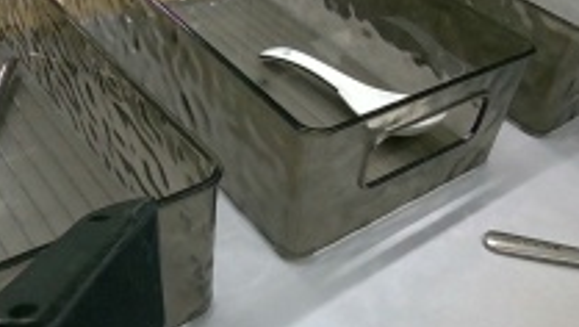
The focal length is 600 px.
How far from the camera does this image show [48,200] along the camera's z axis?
0.950 feet

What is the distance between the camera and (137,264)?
0.279 feet

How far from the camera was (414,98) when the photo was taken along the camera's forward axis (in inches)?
9.91

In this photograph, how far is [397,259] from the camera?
28.5 centimetres

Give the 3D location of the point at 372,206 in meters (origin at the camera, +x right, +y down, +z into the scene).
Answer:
(0.041, 0.021, 0.289)

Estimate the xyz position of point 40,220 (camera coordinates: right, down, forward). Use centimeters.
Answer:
(-11.2, 2.6, 28.0)

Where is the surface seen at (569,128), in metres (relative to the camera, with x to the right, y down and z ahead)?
(0.186, -0.023, 0.386)

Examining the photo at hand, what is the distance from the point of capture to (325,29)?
0.436 meters

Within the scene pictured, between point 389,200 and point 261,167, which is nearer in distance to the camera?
point 261,167

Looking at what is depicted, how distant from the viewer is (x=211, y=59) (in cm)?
26.8

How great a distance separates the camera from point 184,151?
227 mm

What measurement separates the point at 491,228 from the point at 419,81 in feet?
0.369

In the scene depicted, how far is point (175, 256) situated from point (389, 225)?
12.6cm

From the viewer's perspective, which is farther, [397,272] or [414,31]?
[414,31]

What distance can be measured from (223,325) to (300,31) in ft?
0.841

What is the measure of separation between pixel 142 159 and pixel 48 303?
0.660 feet

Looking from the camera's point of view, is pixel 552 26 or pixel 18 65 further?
pixel 18 65

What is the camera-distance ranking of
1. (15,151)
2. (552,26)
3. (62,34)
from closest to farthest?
(62,34) < (15,151) < (552,26)

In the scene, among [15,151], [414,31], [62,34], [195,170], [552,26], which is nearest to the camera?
[195,170]

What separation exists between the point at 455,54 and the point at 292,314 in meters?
0.183

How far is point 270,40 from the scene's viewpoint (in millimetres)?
430

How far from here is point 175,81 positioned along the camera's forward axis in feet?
1.007

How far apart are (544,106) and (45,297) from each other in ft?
1.153
